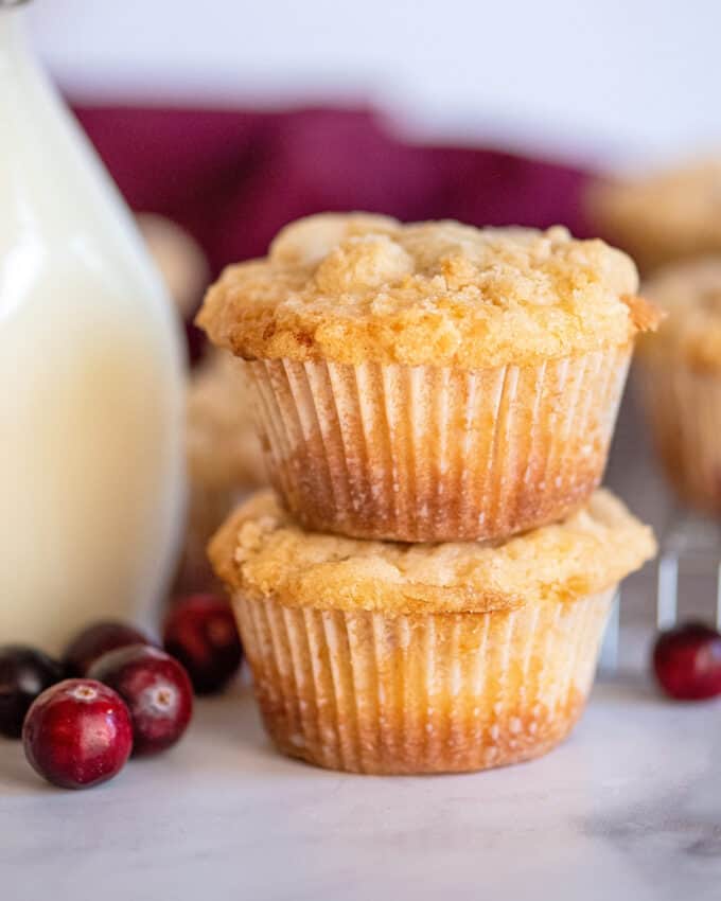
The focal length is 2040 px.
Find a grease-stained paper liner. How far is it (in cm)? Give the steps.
Location: (438, 443)
Edge pixels: (266, 449), (610, 437)
Size in pixels = √((610 − 266)² + (449 − 437)²) = 344 px
Physical size ≈ 6.0 cm
Depth = focal length × physical size / size in pixels = 2040 × 6.0 / 344 = 35.6 cm
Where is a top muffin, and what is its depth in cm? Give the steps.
Location: (423, 296)
Edge pixels: (207, 296), (639, 299)
Size in pixels = √((639 − 207)² + (299 − 296)²) = 432 px
Physical size ≈ 7.4 cm
Depth = focal length × physical size / size in pixels = 2040 × 7.4 / 432 = 34.9 cm
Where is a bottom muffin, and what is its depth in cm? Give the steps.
Location: (424, 637)
Edge pixels: (246, 643), (602, 628)
Size in pixels = √((602 − 246)² + (643 − 628)²) = 356 px
Physical size ≈ 6.3 cm
Depth = focal length × physical size / size in pixels = 2040 × 6.3 / 356 = 36.1 cm
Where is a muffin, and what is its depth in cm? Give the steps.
Location: (431, 370)
Edge pixels: (211, 338), (621, 383)
Size in pixels = √((621 − 211)² + (383 − 338)²) = 412 px
Physical size ≈ 7.1 cm
Depth = focal length × physical size / size in pixels = 2040 × 7.1 / 412 = 35.2 cm
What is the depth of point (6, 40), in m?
0.40
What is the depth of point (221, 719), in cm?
39.0
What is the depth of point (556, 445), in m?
0.36
